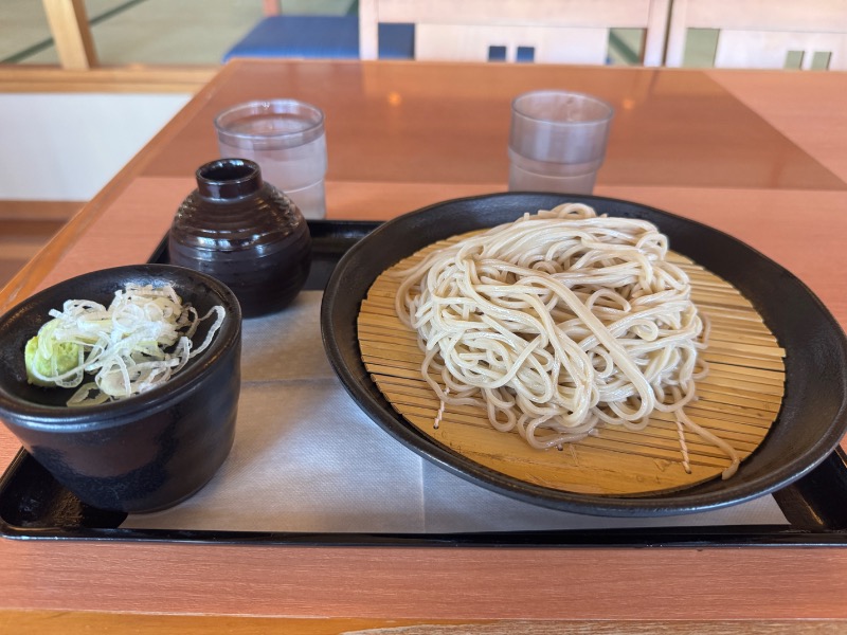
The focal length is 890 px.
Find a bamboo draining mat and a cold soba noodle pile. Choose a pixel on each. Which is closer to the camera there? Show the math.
Bamboo draining mat: pixel (612, 447), depth ≈ 40.9 cm
Cold soba noodle pile: pixel (561, 327), depth ≈ 45.5 cm
Comparison: 40.9 < 45.5
Answer: bamboo draining mat
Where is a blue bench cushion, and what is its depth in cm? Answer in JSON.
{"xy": [321, 38], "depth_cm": 121.1}
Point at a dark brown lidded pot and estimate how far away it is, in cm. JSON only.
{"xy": [242, 235], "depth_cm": 47.7}
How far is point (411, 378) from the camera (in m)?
0.438
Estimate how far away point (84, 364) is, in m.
0.386
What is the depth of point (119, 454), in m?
0.355
